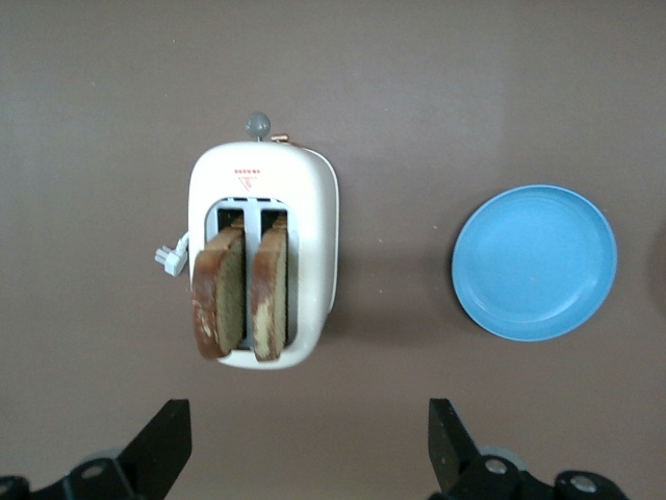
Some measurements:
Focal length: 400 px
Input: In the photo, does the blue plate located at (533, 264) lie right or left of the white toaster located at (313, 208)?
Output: Right.
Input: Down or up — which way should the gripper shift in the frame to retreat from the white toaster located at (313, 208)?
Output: Down.
